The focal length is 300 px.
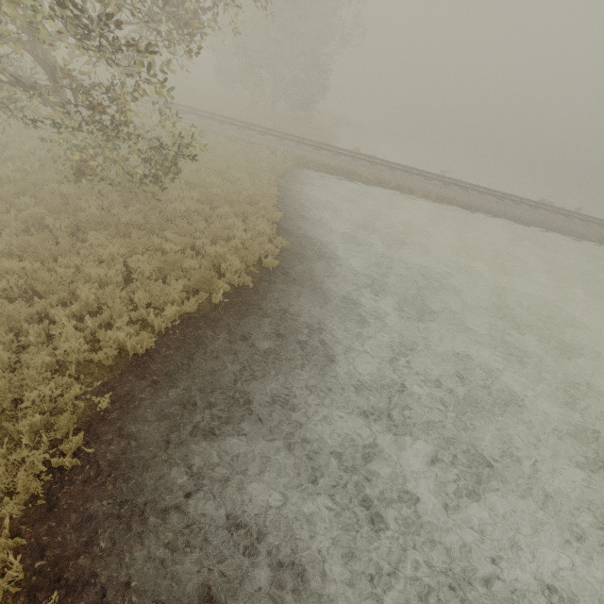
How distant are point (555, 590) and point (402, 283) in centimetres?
849

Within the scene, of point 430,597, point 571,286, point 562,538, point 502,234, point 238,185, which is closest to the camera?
point 430,597

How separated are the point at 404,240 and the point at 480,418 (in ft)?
31.8

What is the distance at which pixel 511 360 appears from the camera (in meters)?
9.53

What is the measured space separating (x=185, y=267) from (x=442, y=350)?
25.8 feet

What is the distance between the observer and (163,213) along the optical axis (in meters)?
10.7

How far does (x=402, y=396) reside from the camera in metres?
7.29

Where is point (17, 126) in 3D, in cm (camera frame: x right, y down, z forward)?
(-1288, -793, 1367)

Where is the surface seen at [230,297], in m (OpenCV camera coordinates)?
(-1.99, -0.12, 8.42)

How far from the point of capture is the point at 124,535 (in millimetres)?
4180

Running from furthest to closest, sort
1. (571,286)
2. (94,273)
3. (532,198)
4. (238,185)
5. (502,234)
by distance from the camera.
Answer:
(532,198), (502,234), (571,286), (238,185), (94,273)

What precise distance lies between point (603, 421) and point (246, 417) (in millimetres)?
9842

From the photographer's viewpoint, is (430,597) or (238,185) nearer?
(430,597)

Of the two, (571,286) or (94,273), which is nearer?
(94,273)

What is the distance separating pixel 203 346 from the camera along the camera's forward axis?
694cm

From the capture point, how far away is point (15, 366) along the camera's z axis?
17.7 ft

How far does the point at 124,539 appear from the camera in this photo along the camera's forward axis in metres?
4.15

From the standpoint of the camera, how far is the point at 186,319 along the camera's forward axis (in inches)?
293

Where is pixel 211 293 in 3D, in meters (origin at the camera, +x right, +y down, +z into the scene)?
(-2.50, -0.25, 8.38)

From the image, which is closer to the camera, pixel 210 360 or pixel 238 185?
pixel 210 360

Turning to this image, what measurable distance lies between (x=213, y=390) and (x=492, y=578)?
5728mm

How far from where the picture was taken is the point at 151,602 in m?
3.77

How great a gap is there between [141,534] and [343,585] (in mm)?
2979
